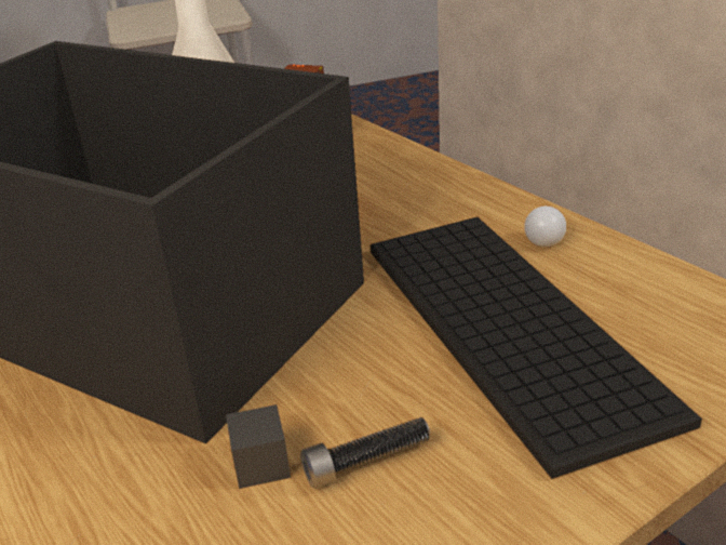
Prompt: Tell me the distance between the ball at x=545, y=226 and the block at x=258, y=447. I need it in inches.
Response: Around 16.0 inches.

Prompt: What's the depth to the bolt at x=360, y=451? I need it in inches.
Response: Around 24.5 inches.

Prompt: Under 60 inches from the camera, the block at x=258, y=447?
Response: Yes.

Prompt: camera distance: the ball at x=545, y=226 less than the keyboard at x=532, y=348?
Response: No.

